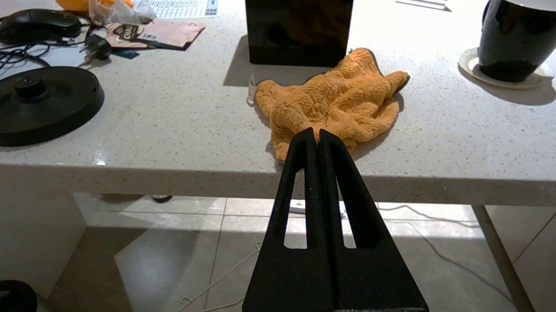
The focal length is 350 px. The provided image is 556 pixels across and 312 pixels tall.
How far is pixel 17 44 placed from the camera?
54.5cm

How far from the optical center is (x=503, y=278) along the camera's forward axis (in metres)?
1.17

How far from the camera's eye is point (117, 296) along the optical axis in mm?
1179

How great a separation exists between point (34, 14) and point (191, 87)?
32.5 cm

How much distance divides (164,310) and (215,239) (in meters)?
0.30

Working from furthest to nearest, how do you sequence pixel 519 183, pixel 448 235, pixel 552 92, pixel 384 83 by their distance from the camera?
1. pixel 448 235
2. pixel 552 92
3. pixel 384 83
4. pixel 519 183

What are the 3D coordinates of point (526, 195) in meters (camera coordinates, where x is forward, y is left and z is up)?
(0.346, -0.259, -0.041)

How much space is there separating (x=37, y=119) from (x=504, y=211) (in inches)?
55.52

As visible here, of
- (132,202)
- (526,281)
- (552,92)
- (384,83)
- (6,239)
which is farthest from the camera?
(132,202)

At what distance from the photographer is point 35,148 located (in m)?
0.37

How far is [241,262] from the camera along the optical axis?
1.24 meters

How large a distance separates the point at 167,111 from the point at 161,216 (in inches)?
42.27

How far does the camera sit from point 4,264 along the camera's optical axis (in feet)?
3.26

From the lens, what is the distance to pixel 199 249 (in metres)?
1.29

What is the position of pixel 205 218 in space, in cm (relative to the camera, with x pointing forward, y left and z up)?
(138.8, 28.8, -25.1)

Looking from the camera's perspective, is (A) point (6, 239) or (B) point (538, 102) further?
(A) point (6, 239)

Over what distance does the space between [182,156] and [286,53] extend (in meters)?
0.23

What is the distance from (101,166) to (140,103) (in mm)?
110

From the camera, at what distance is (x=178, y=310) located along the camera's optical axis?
113.6cm

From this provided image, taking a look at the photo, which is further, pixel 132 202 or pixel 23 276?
pixel 132 202

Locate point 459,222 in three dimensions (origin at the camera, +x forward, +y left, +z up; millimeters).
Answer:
(1335, -721, -266)

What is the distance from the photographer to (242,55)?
527 mm

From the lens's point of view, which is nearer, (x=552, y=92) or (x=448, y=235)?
(x=552, y=92)
